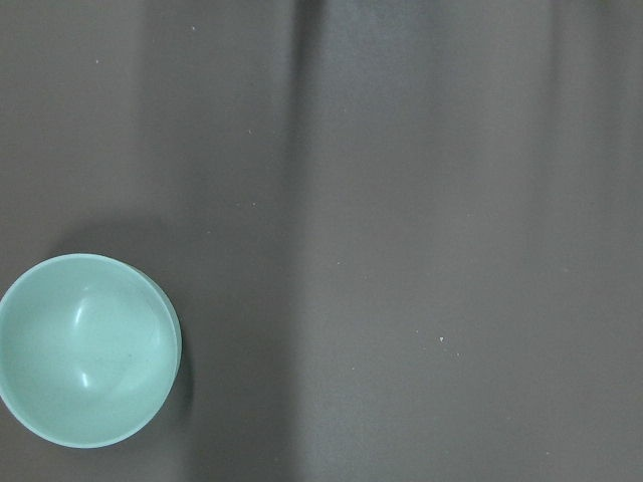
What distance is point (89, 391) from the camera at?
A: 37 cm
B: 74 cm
A
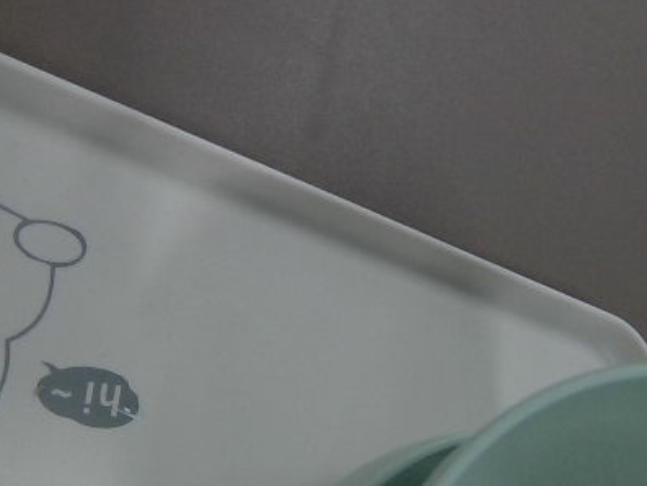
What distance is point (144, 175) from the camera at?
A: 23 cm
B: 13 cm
A
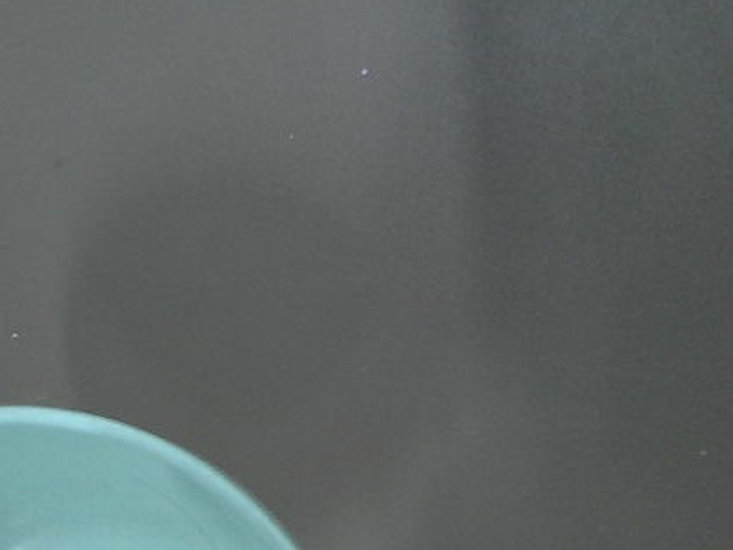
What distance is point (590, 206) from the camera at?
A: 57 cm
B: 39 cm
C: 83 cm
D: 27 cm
D
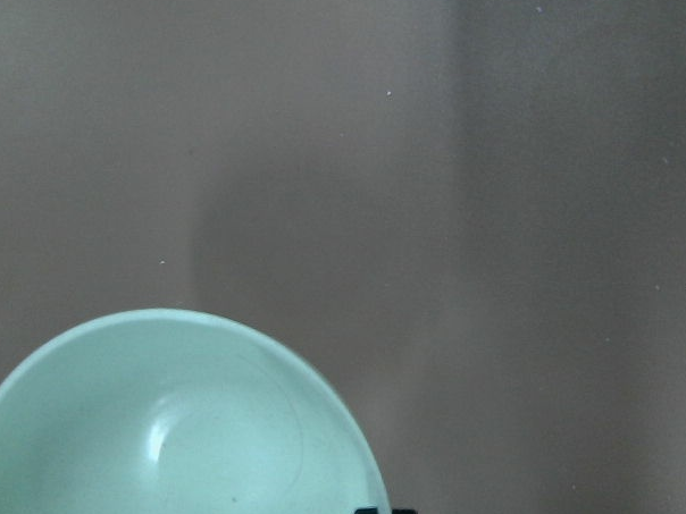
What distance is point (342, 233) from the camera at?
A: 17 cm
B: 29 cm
B
